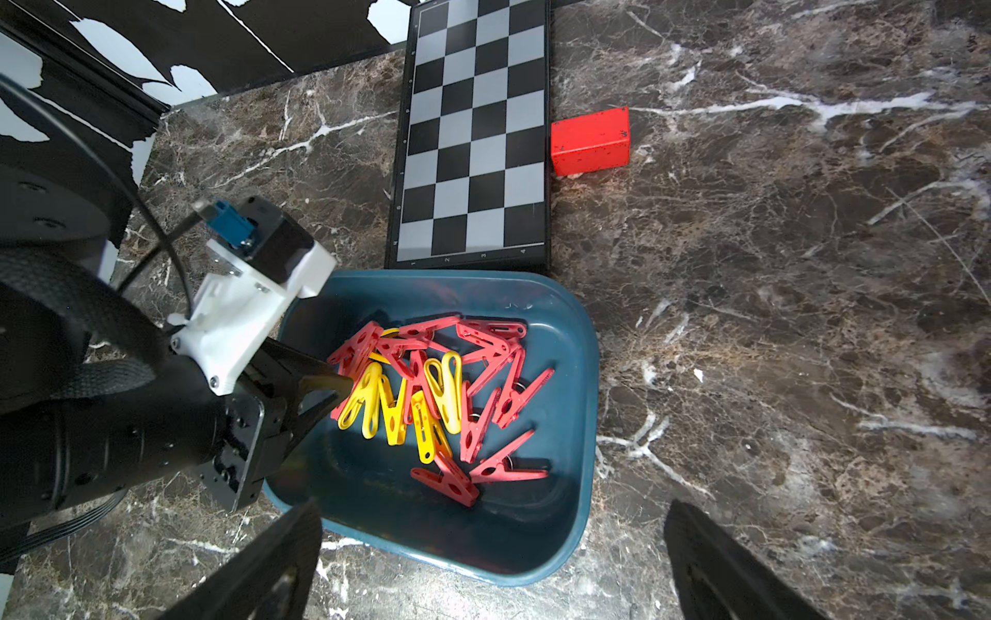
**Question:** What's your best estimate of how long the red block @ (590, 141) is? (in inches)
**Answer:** 2.3

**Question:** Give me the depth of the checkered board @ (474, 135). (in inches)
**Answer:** 11.9

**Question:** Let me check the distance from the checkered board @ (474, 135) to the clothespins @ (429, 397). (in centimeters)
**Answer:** 21.2

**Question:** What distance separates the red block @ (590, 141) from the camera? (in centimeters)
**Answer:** 26.6

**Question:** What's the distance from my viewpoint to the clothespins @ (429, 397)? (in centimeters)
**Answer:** 28.2

